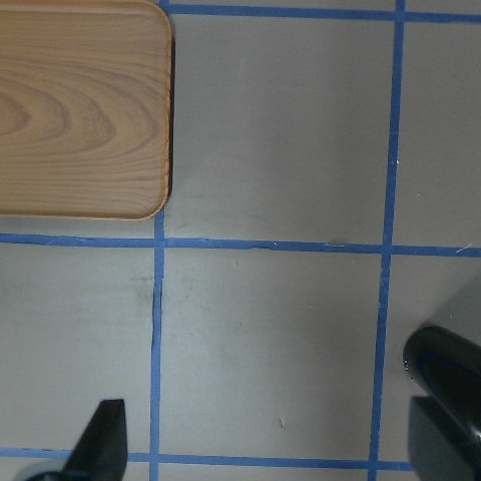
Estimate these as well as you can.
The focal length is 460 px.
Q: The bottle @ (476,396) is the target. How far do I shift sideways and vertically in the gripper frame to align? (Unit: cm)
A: Move 18.2 cm right and 8.5 cm down.
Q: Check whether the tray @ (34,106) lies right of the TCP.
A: no
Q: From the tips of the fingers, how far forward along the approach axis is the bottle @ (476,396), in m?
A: Approximately 0.194 m.
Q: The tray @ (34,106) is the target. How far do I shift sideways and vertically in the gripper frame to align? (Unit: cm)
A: Move 21.5 cm left and 16.4 cm up.
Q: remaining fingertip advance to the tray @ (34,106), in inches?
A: Roughly 13.4 in.
